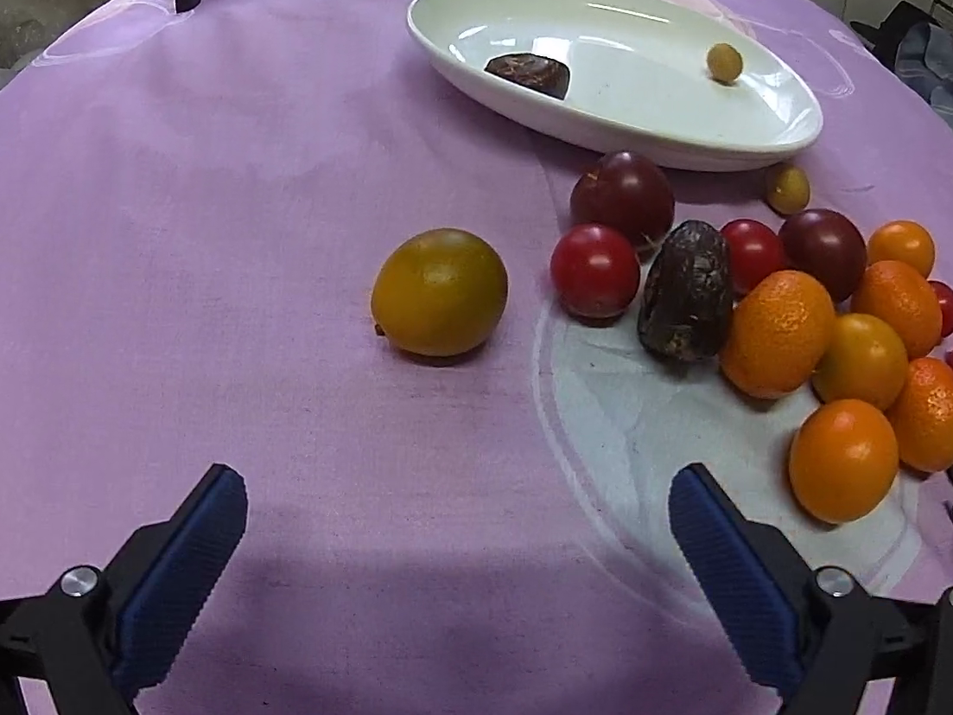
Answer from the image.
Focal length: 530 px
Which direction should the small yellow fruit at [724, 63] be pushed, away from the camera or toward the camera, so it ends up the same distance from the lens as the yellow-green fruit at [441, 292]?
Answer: Toward the camera
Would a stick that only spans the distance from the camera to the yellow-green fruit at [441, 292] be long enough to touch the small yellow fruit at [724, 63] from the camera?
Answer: No
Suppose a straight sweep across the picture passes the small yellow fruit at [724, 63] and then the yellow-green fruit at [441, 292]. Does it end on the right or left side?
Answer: Left
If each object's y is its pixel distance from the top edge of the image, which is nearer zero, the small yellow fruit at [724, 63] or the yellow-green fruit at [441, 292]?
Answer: The small yellow fruit
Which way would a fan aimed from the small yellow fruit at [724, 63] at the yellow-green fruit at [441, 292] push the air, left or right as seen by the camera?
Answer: Left
